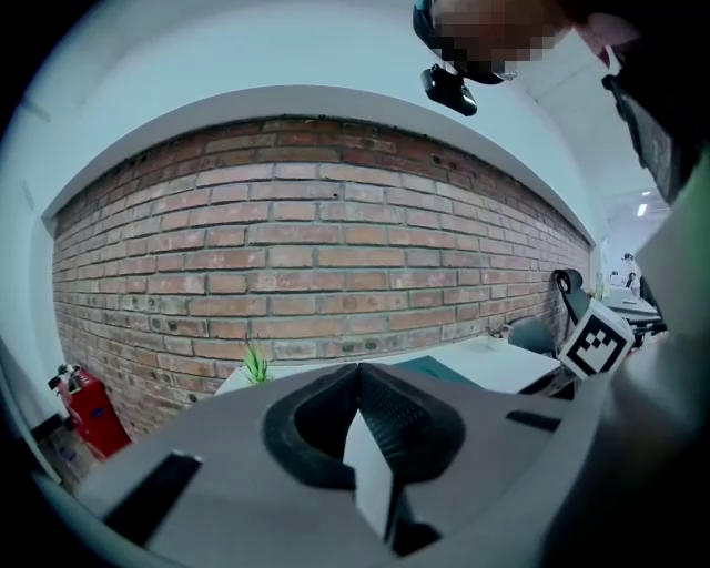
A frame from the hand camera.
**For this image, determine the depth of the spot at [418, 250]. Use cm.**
Roughly 45.6 cm from the viewpoint.

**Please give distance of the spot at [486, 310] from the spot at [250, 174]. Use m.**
Just about 0.871 m.

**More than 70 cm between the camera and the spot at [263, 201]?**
nope

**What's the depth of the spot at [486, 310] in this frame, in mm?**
The camera is 522 mm from the spot at [486, 310].

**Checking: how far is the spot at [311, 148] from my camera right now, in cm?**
38.4 cm.

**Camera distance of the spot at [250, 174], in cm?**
35.4 cm.

